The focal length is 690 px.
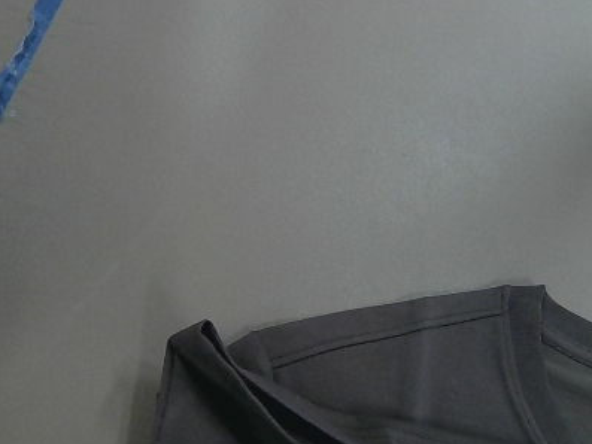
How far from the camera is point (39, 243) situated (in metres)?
0.285

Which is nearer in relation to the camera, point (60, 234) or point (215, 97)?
point (60, 234)

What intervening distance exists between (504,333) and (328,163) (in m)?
0.122

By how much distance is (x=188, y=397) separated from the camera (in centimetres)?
27.8

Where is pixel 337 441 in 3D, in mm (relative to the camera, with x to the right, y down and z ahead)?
(17, 92, 287)

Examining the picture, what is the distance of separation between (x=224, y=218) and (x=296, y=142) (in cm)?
5.7

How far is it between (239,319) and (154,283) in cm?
4.0

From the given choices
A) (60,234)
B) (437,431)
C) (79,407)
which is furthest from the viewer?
(437,431)

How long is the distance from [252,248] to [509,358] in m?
0.139

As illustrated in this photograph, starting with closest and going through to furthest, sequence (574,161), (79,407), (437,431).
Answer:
(79,407)
(437,431)
(574,161)

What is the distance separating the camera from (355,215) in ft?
1.123

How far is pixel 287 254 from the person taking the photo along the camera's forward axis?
32.2 cm

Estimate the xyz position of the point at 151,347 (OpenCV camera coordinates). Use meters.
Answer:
(-0.060, 0.052, 0.286)

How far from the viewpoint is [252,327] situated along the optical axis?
1.000 feet

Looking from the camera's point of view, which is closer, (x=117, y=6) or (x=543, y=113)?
(x=117, y=6)

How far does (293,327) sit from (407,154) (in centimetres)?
11.7

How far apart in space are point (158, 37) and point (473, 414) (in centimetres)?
23.5

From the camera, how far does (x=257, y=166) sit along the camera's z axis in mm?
333

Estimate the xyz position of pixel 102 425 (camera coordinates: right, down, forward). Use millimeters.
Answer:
(-76, 80, 269)

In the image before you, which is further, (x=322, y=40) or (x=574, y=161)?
(x=574, y=161)

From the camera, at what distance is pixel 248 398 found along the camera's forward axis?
0.273m

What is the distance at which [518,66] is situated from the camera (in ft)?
1.368

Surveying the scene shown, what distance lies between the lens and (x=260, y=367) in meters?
0.298
